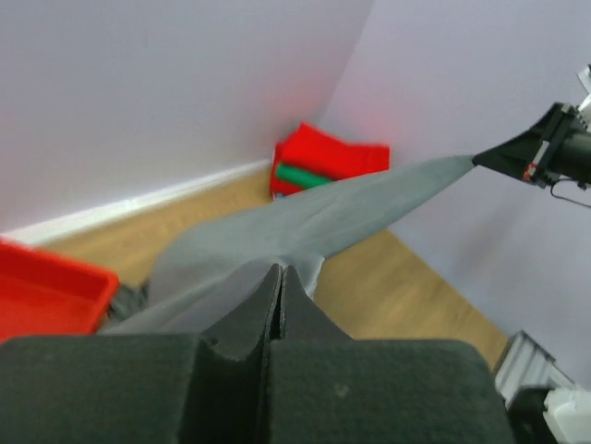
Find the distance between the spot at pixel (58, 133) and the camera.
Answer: 0.547 m
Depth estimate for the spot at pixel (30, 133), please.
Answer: 0.520 m
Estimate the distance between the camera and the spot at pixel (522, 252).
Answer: 0.797 m
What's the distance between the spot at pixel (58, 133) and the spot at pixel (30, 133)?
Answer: 0.036 m
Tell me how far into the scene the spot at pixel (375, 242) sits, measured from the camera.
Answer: 0.908 m
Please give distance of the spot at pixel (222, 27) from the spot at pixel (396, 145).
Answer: 0.507 m
